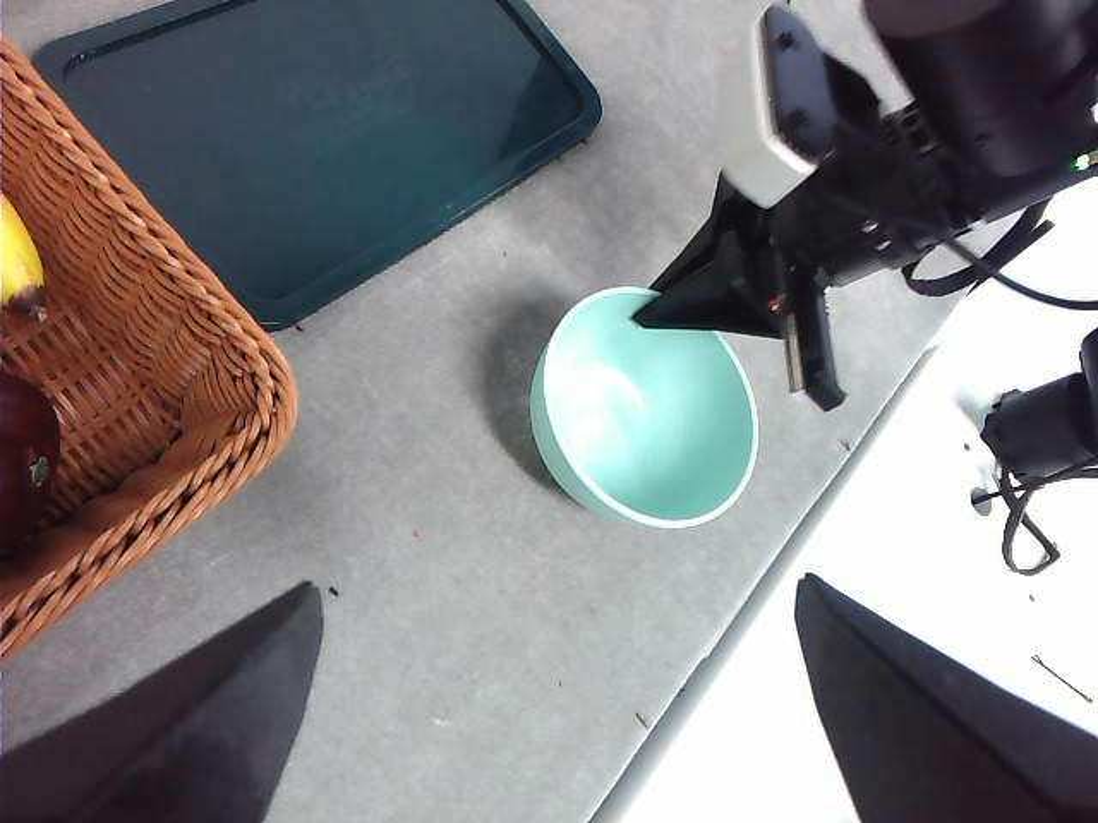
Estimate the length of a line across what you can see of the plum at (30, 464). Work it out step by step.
True span ≈ 5.6 cm
Opposite edges: (30, 383), (30, 534)
Span in pixels = 534 - 383 = 151 px
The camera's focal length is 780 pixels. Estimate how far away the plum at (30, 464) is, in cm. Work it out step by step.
Distance = focal length × true span / span in pixels = 780 × 5.6 / 151 = 28.9 cm
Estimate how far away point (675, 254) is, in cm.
47.8
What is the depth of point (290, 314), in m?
0.360
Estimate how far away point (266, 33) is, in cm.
40.3
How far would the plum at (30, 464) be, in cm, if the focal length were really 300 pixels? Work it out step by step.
Distance = focal length × true span / span in pixels = 300 × 5.6 / 151 = 11.1 cm
